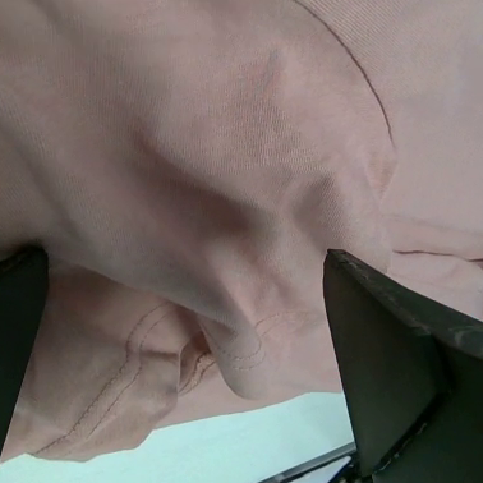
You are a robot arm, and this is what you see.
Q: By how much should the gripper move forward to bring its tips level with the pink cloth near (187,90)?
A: 0.026 metres
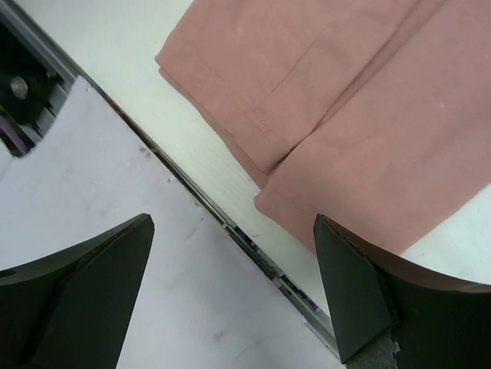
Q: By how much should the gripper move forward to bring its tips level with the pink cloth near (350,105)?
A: 0.093 metres
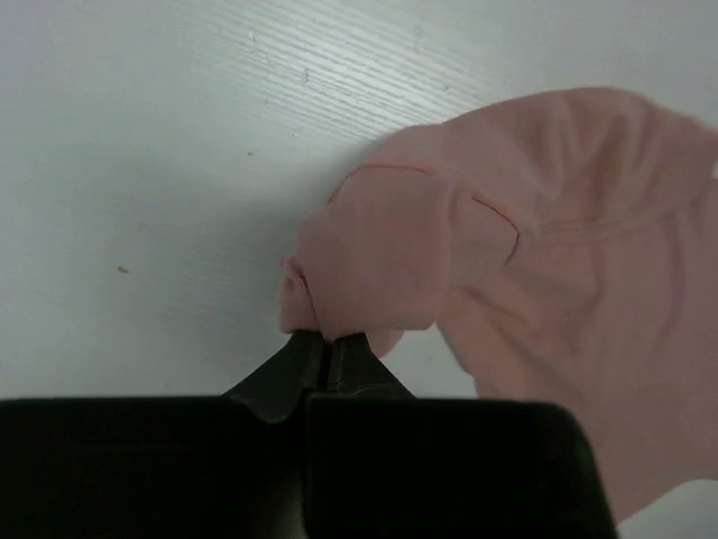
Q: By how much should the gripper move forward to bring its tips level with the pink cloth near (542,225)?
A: 0.095 metres
